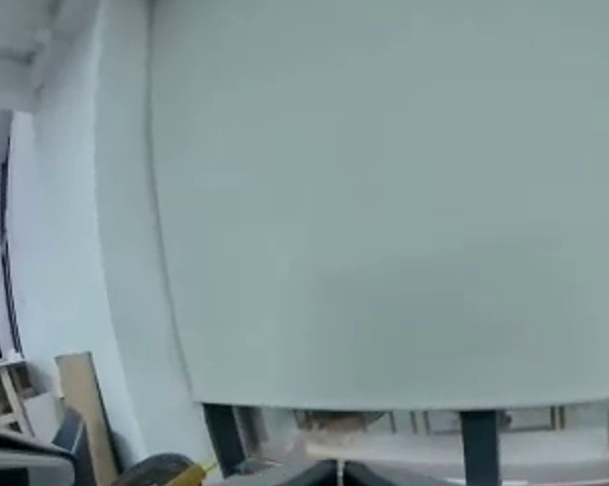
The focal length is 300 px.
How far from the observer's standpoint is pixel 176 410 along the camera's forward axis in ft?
2.96

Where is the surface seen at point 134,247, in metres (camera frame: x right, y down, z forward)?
(-0.569, -0.004, 0.981)

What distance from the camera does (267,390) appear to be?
2.505 ft

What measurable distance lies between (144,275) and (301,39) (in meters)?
0.84

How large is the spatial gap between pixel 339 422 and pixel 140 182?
1.15 m

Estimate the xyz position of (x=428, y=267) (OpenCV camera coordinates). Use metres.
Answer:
(0.238, 0.041, 0.558)

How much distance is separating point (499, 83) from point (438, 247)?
1.119ft

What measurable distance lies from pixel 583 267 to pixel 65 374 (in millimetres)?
1952

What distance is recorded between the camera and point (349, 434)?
979mm

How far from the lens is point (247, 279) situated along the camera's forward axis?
814 millimetres

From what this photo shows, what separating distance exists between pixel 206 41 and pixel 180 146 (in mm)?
369

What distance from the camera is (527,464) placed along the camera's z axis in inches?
22.51

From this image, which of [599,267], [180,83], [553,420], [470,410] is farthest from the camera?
[180,83]

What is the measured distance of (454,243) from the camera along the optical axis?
1.752ft

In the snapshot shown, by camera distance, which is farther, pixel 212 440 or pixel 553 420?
pixel 212 440

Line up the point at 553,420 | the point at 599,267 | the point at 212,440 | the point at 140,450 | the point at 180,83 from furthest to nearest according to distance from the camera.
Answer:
the point at 180,83
the point at 212,440
the point at 140,450
the point at 553,420
the point at 599,267

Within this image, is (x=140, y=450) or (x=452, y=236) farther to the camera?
(x=140, y=450)

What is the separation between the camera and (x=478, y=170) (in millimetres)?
519

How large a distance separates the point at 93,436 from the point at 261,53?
4.865ft

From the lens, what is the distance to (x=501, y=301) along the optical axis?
47.7 centimetres

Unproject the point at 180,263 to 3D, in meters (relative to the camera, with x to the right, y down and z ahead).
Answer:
(-0.406, 0.056, 0.984)

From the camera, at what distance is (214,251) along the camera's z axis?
2.917 feet

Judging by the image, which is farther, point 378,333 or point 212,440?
point 212,440
